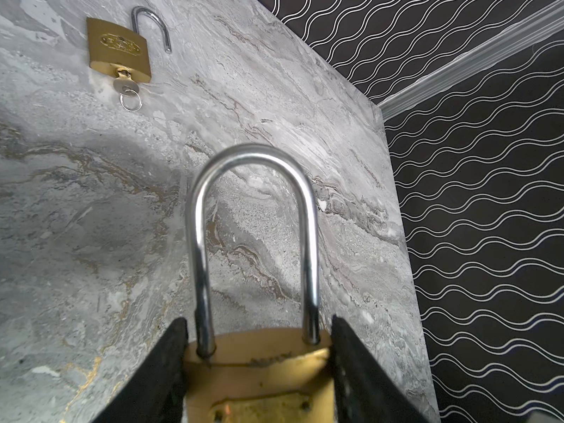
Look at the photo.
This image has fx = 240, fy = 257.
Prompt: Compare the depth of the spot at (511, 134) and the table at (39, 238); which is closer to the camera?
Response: The table at (39, 238)

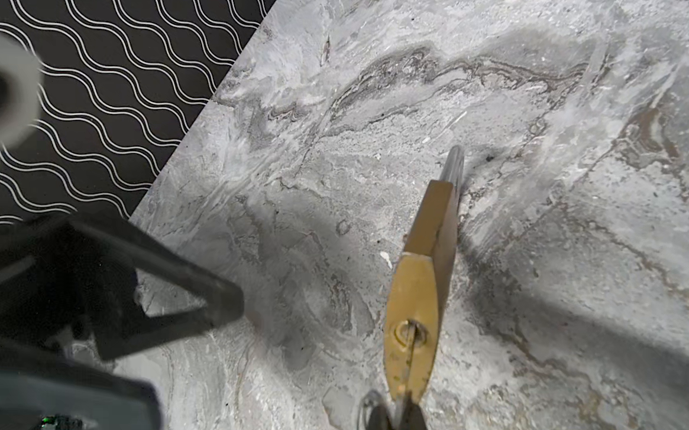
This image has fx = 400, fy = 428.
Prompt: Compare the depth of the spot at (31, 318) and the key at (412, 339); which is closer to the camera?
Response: The key at (412, 339)

